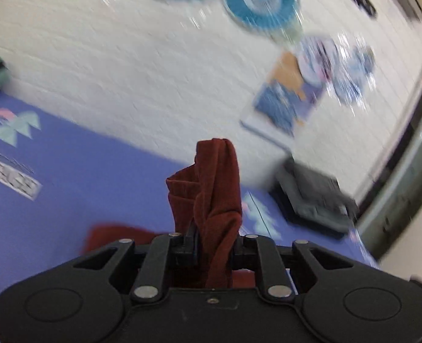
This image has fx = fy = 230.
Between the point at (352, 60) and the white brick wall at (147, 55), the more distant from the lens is the point at (352, 60).
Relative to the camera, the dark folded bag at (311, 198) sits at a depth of 53.5 cm.
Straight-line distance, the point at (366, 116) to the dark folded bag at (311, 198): 44.9 cm.
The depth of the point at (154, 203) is 37.6 cm.
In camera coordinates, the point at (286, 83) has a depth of 57.7 cm.
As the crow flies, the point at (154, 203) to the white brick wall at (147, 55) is 35.6 cm.
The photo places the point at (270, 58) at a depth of 53.5 cm.
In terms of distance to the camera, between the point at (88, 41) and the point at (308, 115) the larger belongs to the point at (308, 115).
